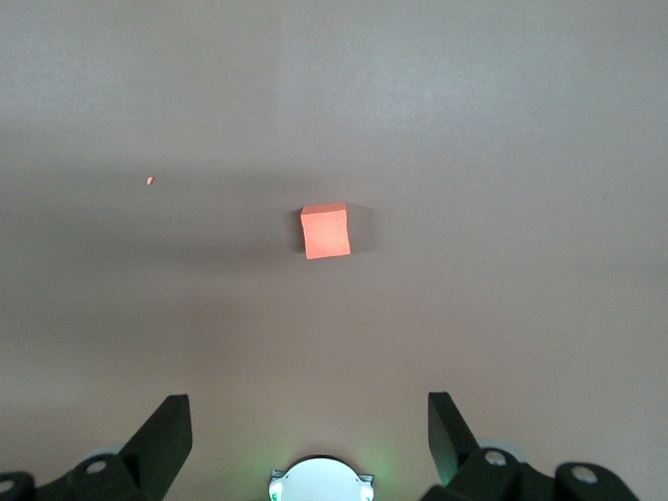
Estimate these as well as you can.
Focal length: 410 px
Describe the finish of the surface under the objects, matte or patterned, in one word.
Matte
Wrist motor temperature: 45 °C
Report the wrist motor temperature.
45 °C
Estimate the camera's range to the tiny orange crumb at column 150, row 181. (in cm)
roughly 58.8 cm
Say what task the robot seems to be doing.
Picking up a small block
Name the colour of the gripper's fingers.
Black
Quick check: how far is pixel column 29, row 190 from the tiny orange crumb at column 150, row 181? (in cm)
roughly 18.5 cm
